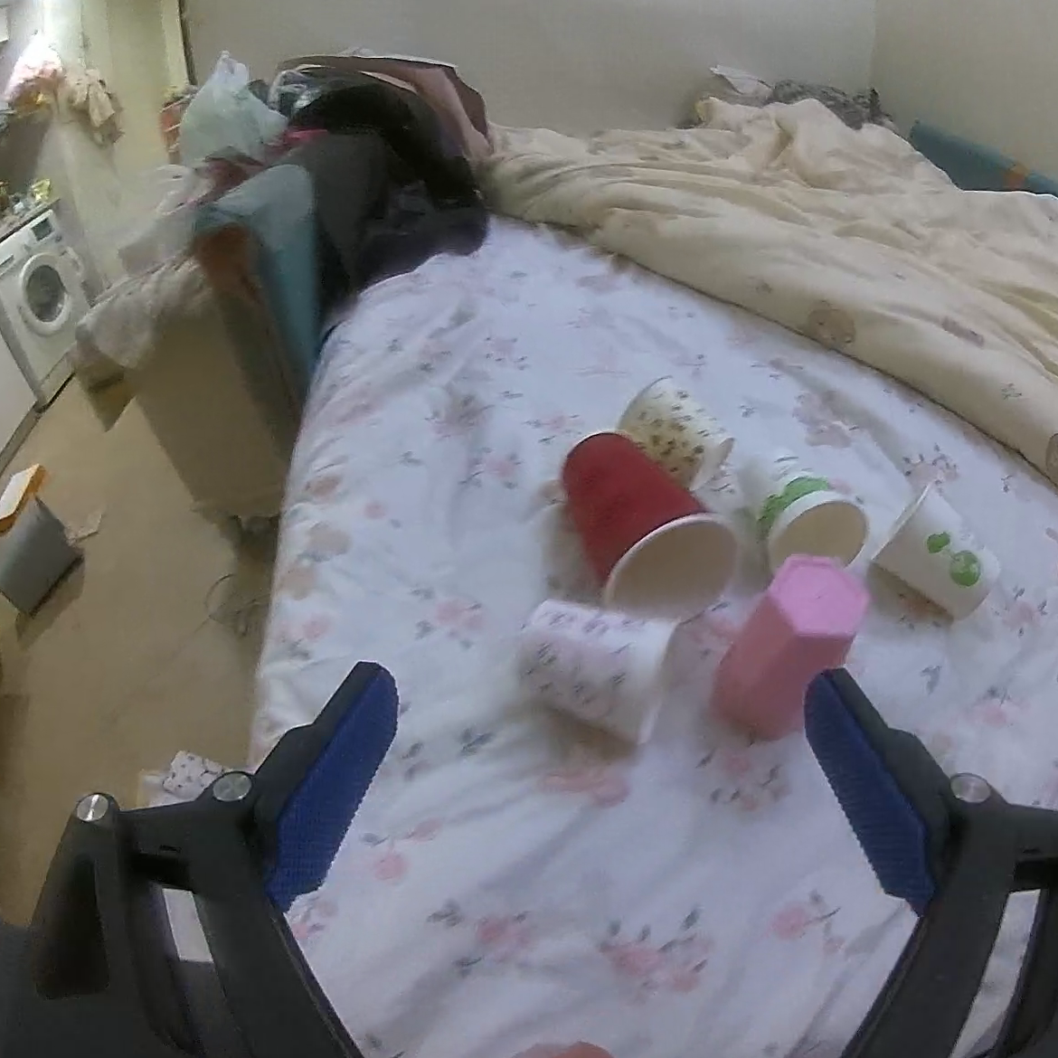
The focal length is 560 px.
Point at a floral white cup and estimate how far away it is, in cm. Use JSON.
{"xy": [597, 669], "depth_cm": 26.1}
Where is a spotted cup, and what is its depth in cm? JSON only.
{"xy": [678, 429], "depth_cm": 40.3}
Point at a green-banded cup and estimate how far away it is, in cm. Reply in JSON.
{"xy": [809, 515], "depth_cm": 32.8}
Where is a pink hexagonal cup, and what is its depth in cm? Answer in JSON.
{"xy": [787, 656], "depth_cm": 24.8}
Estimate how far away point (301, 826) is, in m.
0.07
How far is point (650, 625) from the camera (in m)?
0.27
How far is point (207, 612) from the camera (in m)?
0.88
